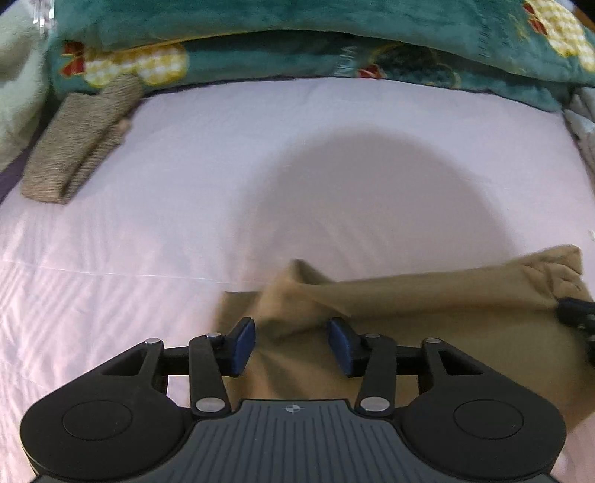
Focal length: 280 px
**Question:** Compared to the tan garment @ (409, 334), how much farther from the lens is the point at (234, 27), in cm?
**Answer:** 10

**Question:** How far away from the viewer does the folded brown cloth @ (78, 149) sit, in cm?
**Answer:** 27

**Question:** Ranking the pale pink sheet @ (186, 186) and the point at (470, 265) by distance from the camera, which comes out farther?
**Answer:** pale pink sheet @ (186, 186)

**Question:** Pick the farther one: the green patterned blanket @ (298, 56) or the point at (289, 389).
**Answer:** green patterned blanket @ (298, 56)

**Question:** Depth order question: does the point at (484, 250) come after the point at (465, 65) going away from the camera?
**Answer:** No

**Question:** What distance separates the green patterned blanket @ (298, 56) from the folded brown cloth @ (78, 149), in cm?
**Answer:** 33

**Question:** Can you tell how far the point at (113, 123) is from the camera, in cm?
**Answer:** 30

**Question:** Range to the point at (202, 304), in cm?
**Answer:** 21

